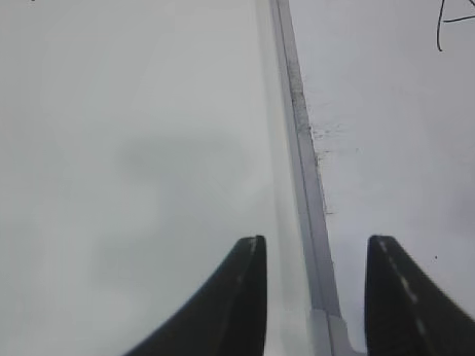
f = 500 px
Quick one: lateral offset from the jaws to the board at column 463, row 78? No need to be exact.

right 5 inches

